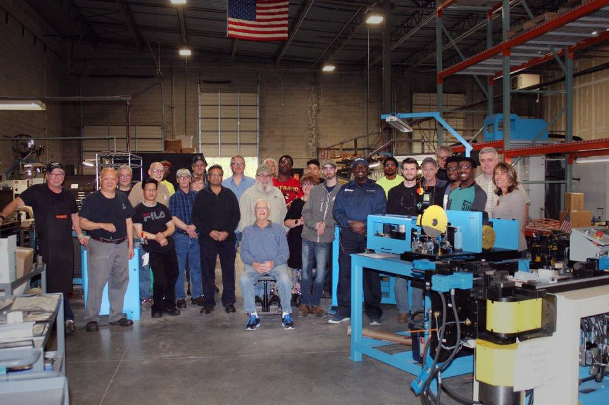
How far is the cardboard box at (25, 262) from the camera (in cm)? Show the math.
Edges: (20, 247), (20, 278)
Physical size ≈ 24.3 cm
Apparent size = 278 - 247 = 31 px
Focal length ≈ 510 px
Distance = focal length · physical size / apparent size = 510 · 24.3 / 31 = 399.8 cm
